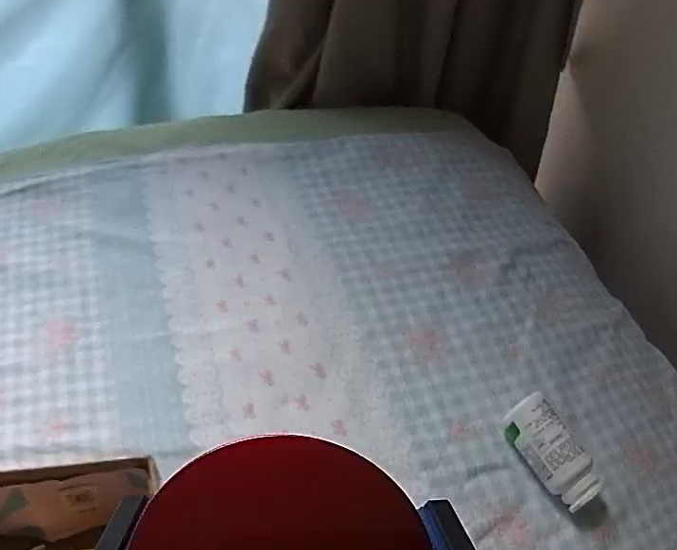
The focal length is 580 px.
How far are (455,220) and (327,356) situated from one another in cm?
26.3

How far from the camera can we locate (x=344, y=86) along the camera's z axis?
862 mm

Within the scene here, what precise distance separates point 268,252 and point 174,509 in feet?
1.795

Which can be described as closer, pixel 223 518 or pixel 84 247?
pixel 223 518

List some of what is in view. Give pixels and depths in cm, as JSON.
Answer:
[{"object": "small white pill bottle", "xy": [554, 452], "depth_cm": 45.4}]

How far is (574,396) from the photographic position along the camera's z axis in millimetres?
541

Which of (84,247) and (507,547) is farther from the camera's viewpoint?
(84,247)

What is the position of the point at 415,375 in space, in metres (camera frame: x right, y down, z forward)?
(0.073, 0.093, 0.541)

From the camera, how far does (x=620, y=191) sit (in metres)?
0.827

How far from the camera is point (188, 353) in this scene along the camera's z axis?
0.529 metres

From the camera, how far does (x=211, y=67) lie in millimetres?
986

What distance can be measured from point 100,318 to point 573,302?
51.7 cm

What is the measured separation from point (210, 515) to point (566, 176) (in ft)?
3.191

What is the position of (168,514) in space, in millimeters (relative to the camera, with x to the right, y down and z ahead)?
(-28, 39, 88)

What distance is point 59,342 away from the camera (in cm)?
51.9

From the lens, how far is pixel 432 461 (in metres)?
0.481

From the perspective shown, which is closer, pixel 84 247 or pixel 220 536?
pixel 220 536

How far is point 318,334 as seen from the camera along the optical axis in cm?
56.2
